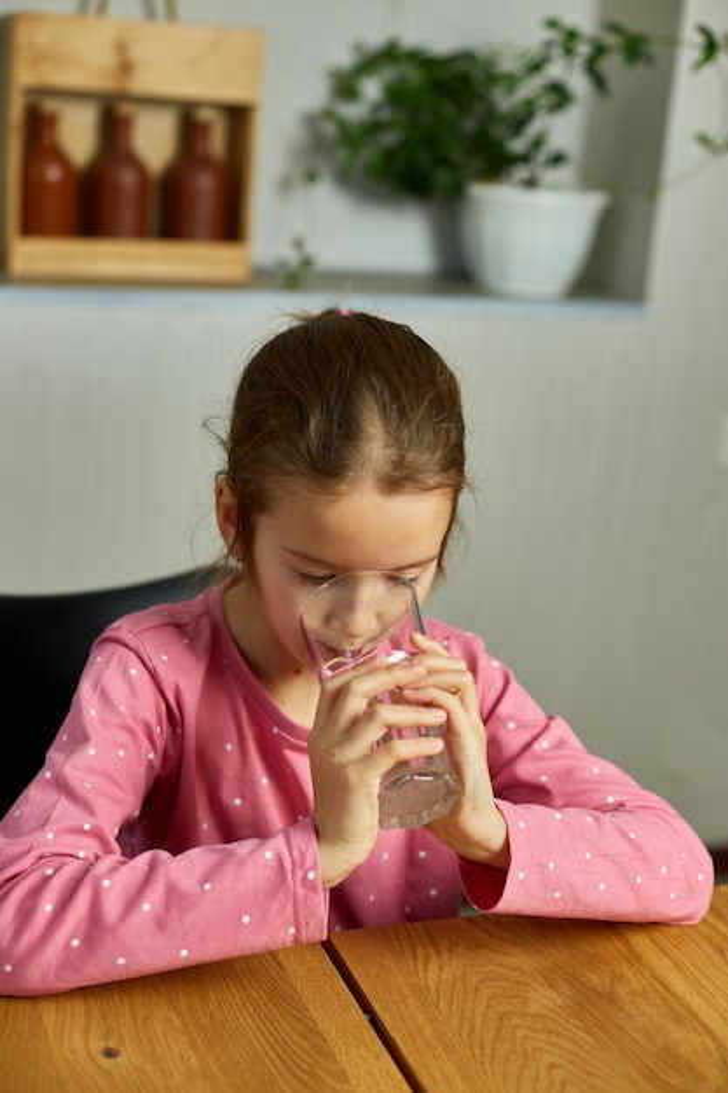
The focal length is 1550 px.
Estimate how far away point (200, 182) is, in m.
2.553
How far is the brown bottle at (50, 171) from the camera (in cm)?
246.3
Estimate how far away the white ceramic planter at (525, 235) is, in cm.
272.1
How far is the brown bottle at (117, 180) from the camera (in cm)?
250.2
